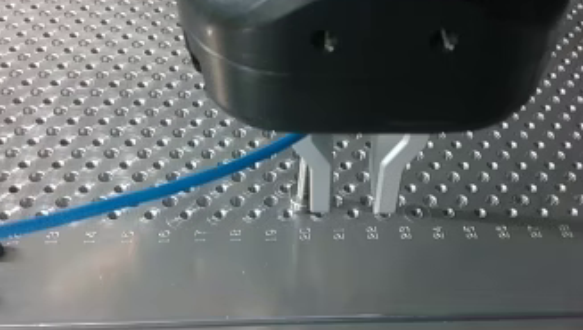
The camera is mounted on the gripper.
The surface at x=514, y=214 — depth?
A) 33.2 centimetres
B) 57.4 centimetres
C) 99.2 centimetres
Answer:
A) 33.2 centimetres
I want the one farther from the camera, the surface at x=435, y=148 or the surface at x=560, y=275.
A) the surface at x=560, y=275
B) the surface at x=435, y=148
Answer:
B) the surface at x=435, y=148
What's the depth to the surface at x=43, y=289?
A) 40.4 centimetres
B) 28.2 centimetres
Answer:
B) 28.2 centimetres
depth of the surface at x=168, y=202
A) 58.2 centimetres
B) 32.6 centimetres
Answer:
B) 32.6 centimetres
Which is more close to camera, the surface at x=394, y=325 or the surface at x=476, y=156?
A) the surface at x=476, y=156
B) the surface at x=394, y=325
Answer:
B) the surface at x=394, y=325
